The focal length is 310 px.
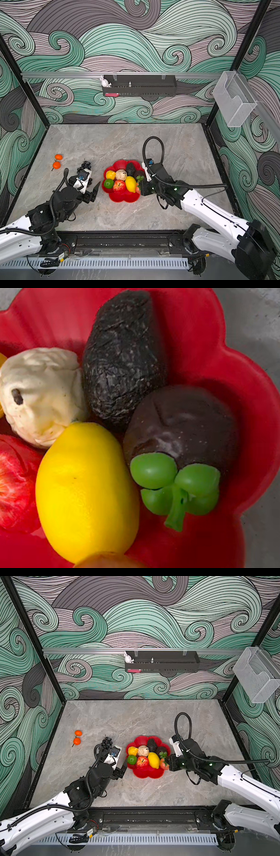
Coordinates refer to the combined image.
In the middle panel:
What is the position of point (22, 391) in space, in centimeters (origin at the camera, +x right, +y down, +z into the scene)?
(-7.0, -2.0, 17.7)

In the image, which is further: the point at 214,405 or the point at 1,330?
the point at 1,330

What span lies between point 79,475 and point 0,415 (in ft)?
0.322

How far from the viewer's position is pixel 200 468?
0.526 feet

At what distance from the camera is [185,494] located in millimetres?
160

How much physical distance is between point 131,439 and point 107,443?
0.014 m

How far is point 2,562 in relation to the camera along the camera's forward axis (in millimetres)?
206

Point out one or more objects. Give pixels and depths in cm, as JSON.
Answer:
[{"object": "large lemon", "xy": [84, 491], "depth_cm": 17.0}]

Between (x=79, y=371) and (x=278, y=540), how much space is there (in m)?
0.160

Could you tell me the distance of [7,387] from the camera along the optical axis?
0.595ft

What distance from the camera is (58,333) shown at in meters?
0.255

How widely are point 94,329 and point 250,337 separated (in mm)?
112

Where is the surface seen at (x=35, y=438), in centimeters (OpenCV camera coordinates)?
(-6.7, 0.6, 19.0)

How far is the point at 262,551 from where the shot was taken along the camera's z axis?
0.203 metres

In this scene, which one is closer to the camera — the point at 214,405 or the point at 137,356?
the point at 214,405

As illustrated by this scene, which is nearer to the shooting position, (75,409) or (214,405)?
(214,405)

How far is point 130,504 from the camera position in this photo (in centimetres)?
18.2

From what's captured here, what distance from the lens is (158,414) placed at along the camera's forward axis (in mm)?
172
